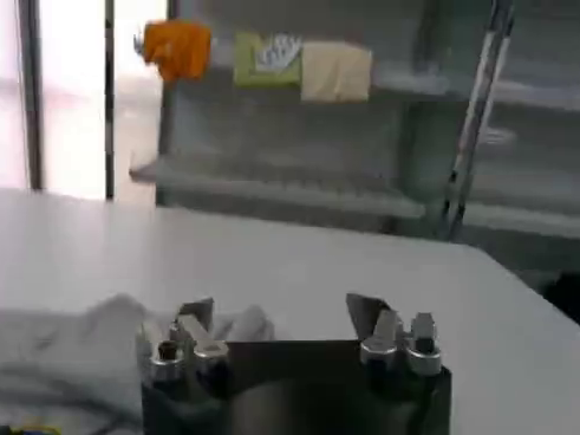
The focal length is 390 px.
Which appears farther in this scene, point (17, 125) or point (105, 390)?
point (17, 125)

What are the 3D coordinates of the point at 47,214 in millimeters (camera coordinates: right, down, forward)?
(-356, -4, 556)

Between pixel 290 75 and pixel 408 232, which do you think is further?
pixel 408 232

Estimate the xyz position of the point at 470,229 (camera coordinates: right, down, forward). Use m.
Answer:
(0.702, 0.049, 1.547)

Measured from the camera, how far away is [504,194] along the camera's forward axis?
5.115 ft

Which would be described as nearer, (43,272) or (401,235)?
(43,272)

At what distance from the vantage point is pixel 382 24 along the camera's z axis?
1.433 metres

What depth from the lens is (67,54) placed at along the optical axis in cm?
166.9

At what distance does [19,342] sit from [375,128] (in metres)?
1.390

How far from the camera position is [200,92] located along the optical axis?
4.829ft

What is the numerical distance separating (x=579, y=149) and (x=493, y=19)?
0.845 meters

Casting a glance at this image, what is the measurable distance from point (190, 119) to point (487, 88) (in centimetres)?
101.0

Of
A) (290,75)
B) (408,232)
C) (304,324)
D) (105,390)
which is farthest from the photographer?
(408,232)

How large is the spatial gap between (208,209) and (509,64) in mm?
1245

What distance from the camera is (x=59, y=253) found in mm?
443

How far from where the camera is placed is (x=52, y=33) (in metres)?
1.651

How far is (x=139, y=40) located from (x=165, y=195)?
0.611 m

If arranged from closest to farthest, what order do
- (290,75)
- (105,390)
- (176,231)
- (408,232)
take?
(105,390), (176,231), (290,75), (408,232)

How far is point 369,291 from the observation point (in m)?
0.460

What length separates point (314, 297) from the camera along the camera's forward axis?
42.7cm

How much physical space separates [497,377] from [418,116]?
3.955ft

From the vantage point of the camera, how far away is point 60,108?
5.673ft

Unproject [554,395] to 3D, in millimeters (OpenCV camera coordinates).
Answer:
(215, 145, 322)
